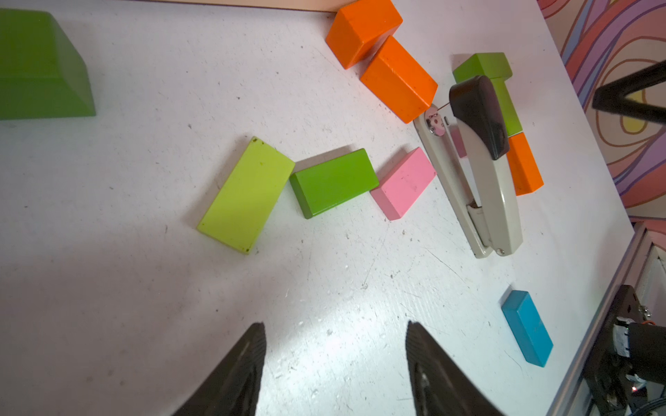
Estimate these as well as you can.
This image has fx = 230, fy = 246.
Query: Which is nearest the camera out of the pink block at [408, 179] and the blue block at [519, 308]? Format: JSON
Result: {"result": "pink block"}
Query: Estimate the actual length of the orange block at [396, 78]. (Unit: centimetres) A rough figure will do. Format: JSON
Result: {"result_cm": 6}
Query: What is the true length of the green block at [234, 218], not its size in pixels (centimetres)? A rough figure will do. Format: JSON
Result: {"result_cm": 6}
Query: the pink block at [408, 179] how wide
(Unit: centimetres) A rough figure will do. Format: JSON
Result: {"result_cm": 3}
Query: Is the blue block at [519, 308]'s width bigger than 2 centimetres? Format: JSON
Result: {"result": true}
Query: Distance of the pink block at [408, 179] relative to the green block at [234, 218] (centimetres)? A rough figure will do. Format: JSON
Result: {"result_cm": 13}
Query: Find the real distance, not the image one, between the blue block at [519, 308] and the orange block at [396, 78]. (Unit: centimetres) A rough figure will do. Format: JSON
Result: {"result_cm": 23}
